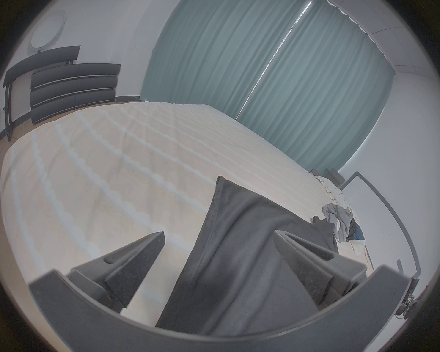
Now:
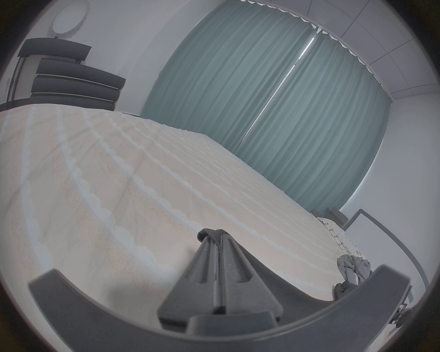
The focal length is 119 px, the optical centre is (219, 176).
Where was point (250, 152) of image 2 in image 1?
[251, 116]
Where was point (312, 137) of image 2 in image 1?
[310, 100]
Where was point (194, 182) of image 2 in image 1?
[209, 143]
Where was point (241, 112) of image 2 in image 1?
[240, 79]
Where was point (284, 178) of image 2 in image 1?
[285, 140]
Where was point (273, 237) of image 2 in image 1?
[261, 175]
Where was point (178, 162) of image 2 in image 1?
[197, 132]
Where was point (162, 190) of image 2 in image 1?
[194, 149]
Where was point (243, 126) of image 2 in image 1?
[243, 92]
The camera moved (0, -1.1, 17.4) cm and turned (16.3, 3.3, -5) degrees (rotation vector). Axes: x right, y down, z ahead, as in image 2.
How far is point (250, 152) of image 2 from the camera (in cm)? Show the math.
Same point in image 1: (251, 116)
Lens distortion: too large to triangulate
Depth by eye ≈ 132.8 cm
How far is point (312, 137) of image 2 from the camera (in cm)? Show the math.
Same point in image 1: (310, 100)
Lens distortion: too large to triangulate
Depth by eye ≈ 110.9 cm
